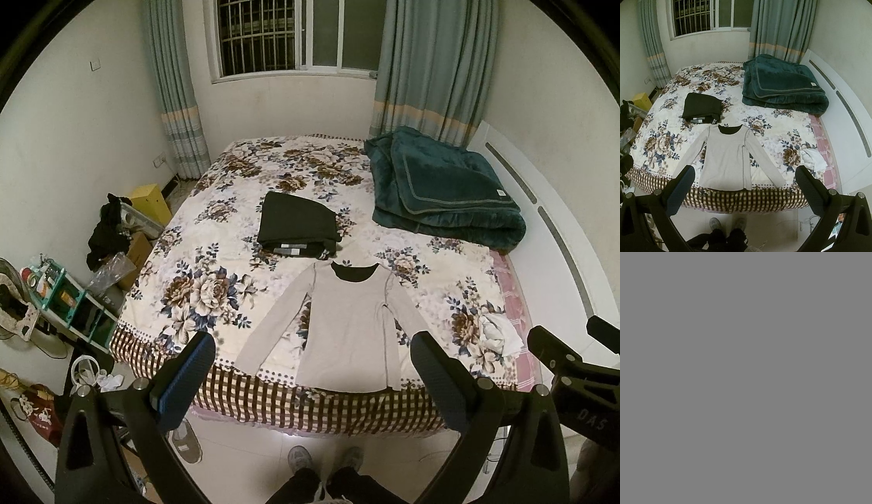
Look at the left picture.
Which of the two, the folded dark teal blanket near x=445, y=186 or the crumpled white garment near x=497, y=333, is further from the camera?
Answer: The folded dark teal blanket
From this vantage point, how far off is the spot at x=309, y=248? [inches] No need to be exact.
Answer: Roughly 36 in
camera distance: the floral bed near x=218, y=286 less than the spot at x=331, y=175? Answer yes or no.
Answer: Yes
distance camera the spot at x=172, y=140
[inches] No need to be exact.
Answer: Roughly 70 in
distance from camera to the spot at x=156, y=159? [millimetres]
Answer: Roughly 1761 mm
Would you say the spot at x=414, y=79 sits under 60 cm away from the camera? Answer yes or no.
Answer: No
